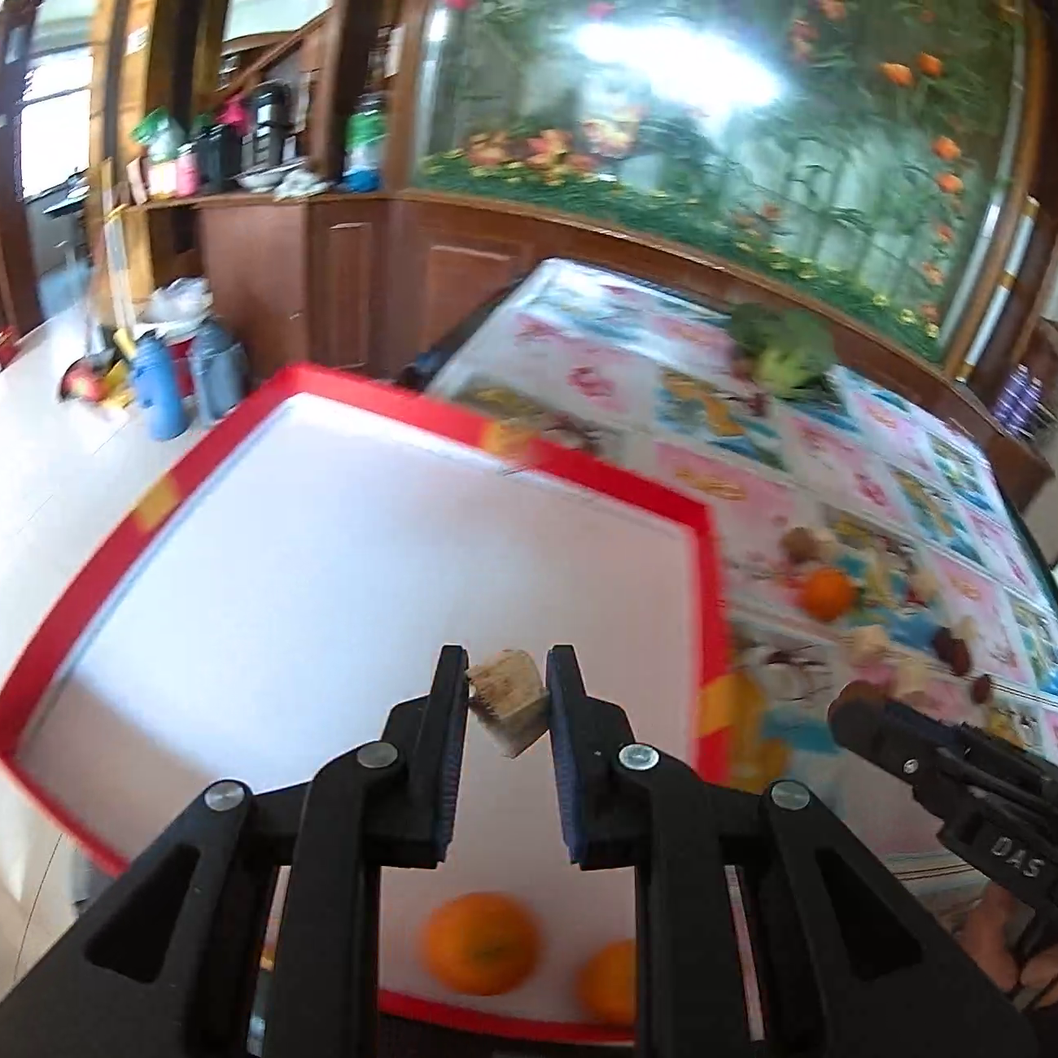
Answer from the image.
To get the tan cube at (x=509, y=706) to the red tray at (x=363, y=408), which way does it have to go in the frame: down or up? up
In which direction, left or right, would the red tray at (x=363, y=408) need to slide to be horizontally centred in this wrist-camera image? right
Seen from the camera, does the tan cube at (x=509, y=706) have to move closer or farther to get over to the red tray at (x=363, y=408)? farther
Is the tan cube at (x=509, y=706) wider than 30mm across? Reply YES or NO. NO
